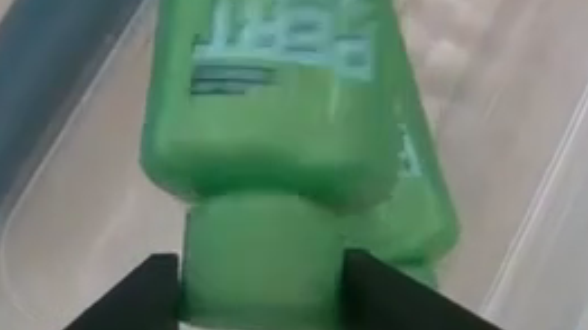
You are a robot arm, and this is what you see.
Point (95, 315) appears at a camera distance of 3.1 in.
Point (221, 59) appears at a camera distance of 3.8 in.
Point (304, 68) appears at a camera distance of 3.8 in.
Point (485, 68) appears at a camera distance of 8.0 in.
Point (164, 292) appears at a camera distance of 3.5 in.
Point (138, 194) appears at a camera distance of 7.9 in.
